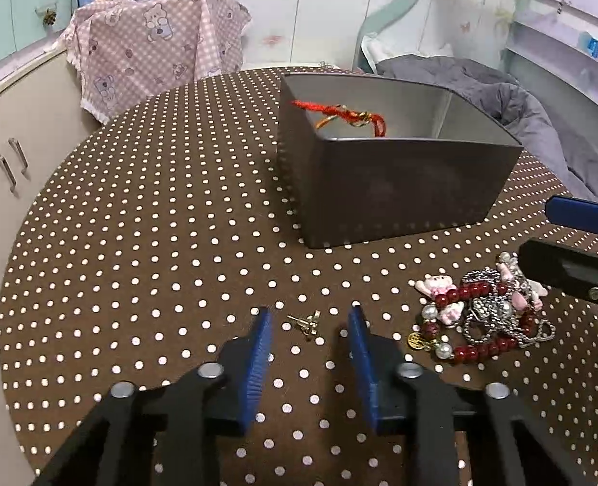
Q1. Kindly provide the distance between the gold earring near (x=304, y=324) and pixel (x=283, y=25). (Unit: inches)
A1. Best guess: 65.9in.

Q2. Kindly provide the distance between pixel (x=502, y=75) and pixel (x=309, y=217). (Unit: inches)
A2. Best guess: 72.1in.

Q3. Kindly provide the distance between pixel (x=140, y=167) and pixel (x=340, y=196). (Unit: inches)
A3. Best guess: 6.4in.

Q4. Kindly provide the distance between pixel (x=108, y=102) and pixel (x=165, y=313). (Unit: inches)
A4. Best guess: 40.5in.

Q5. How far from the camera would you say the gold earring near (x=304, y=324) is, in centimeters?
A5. I'd say 13.2cm.

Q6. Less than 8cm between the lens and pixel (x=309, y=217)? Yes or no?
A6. no

